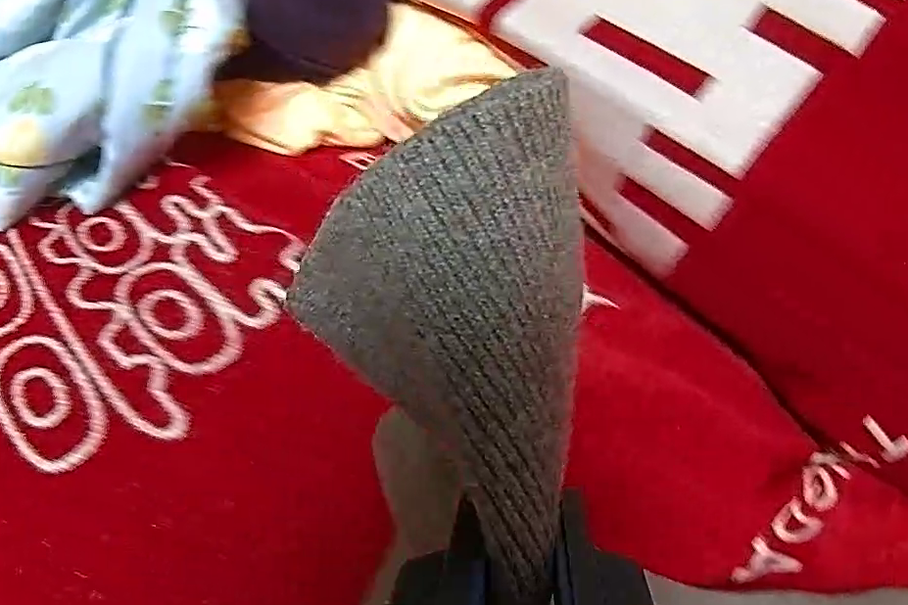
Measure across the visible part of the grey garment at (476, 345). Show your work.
True size ≈ 4.5 cm
Edge pixels: (310, 330), (575, 354)
Size in pixels = √((575 - 310)² + (354 - 330)²) = 266 px
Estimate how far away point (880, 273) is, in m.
0.288
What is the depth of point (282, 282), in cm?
27.1
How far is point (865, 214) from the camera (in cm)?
28.4
